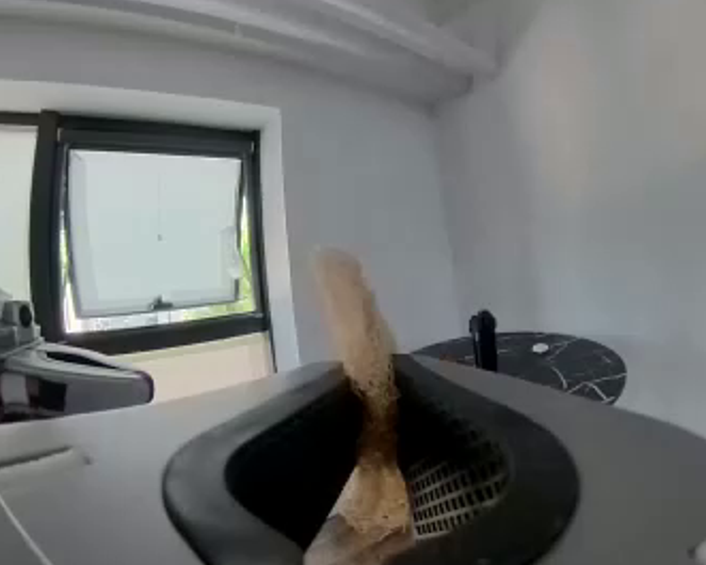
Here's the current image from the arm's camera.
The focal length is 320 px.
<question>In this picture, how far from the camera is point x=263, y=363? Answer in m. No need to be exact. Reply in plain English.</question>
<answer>Roughly 1.6m from the viewpoint.</answer>
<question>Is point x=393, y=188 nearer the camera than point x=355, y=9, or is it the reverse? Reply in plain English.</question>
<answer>Point x=355, y=9 is closer to the camera.</answer>
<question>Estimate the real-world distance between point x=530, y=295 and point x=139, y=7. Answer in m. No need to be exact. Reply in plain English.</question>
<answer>2.0m or so.</answer>
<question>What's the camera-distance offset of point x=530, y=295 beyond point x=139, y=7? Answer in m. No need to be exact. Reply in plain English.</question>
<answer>0.8m behind.</answer>
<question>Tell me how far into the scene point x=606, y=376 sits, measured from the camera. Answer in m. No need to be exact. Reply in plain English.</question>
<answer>Looks like 0.8m.</answer>
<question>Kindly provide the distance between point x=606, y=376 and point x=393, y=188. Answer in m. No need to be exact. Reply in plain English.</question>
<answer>Estimated: 1.2m.</answer>
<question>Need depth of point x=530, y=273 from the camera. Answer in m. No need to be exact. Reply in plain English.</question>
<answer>Somewhere near 1.5m.</answer>
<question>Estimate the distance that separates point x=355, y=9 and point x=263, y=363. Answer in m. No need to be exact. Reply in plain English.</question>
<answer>About 1.6m apart.</answer>
